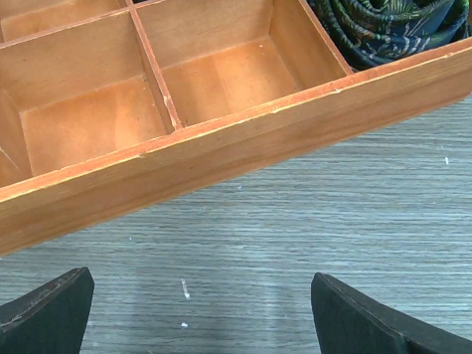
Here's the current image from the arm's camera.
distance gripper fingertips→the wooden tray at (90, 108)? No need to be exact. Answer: 143mm
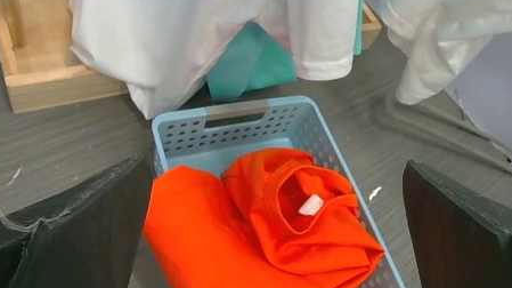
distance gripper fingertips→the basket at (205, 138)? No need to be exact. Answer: 412mm
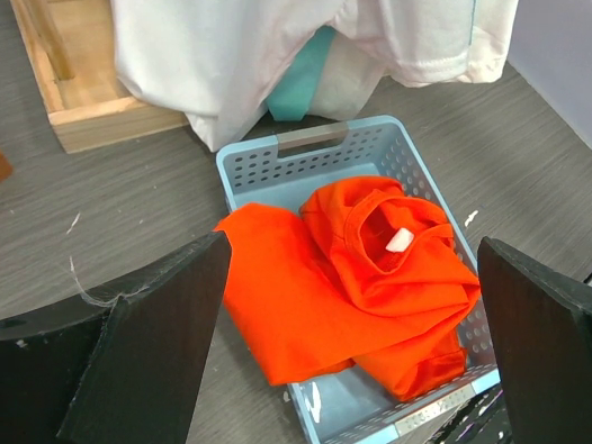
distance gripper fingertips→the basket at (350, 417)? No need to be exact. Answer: 329mm
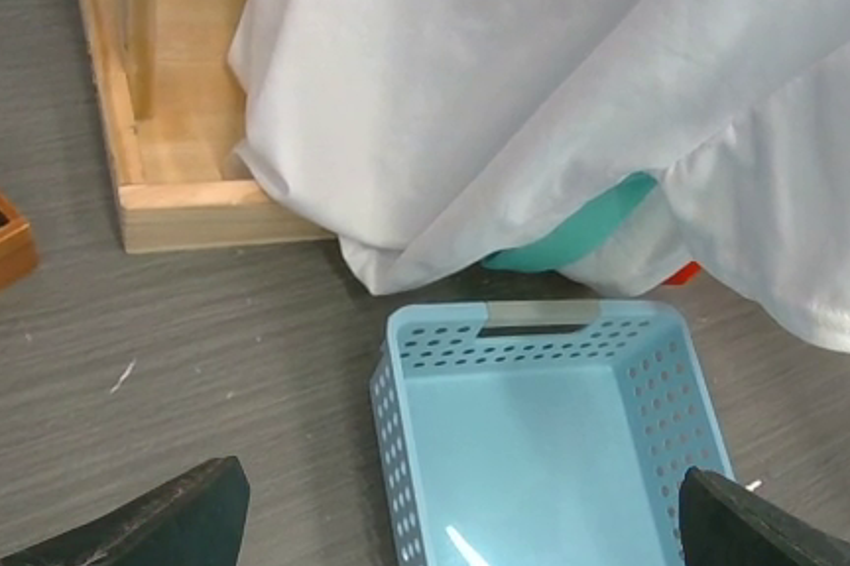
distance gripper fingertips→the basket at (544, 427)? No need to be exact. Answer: 395mm
